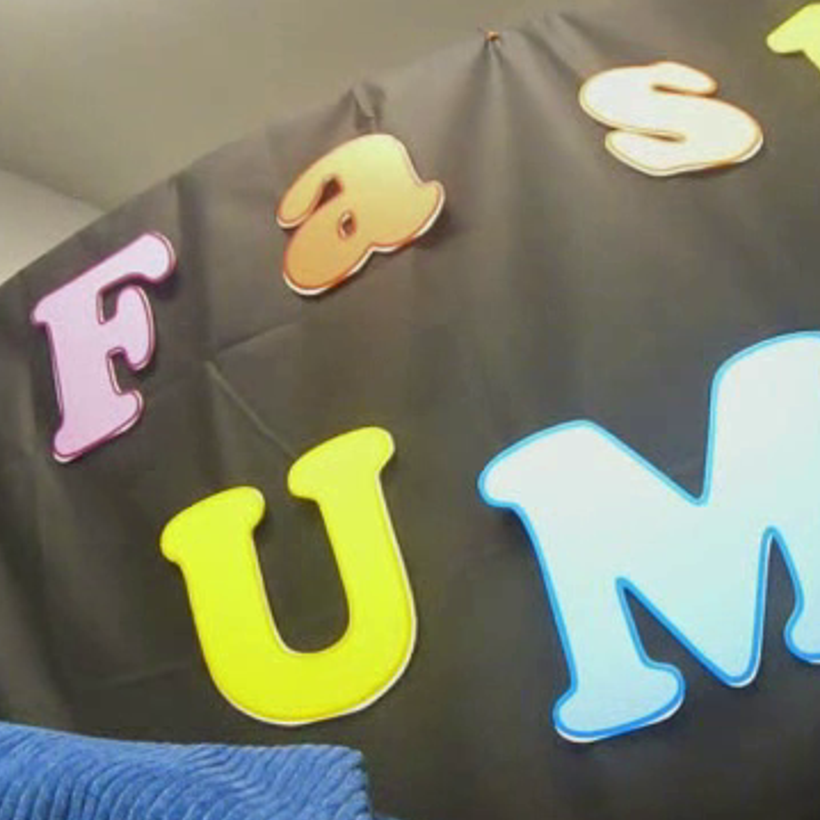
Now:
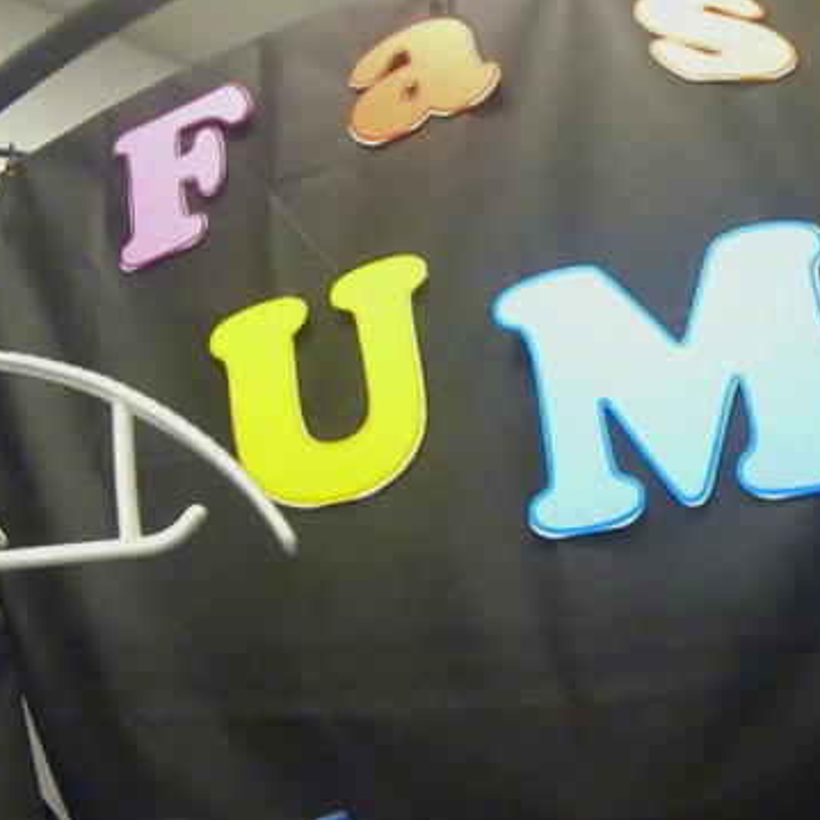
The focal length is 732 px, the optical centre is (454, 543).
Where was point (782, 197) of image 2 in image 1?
[779, 302]
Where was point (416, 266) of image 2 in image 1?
[381, 439]
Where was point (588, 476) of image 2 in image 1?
[615, 668]
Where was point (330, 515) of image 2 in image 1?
[326, 733]
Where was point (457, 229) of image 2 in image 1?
[423, 388]
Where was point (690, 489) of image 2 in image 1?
[735, 667]
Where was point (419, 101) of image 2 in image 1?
[358, 237]
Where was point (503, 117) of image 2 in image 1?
[455, 246]
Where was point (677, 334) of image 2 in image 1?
[694, 490]
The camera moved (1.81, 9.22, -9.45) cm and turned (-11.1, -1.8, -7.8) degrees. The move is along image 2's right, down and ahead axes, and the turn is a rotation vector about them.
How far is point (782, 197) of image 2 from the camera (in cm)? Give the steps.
Match in image 1: (779, 302)
Lens distortion: too large to triangulate
Depth: about 62.5 cm
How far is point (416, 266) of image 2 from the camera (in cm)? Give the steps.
Match in image 1: (381, 439)
Lens distortion: too large to triangulate
Depth: about 76.8 cm
